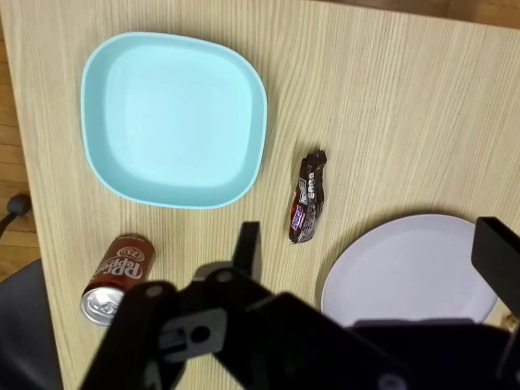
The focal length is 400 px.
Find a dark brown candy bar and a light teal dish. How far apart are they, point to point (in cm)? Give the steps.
Dark brown candy bar: pixel (307, 202), depth ≈ 47.3 cm
Light teal dish: pixel (175, 104), depth ≈ 43.3 cm
Gap in the image plane ≈ 18.2 cm
Depth gap = 47.3 - 43.3 = 4.0 cm
Total distance = sqrt(gap in the image plane^2 + depth gap^2) = sqrt(18.2^2 + 4.0^2) = 18.6 cm
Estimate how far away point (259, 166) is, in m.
0.439
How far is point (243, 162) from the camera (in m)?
0.466
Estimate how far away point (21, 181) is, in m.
1.217
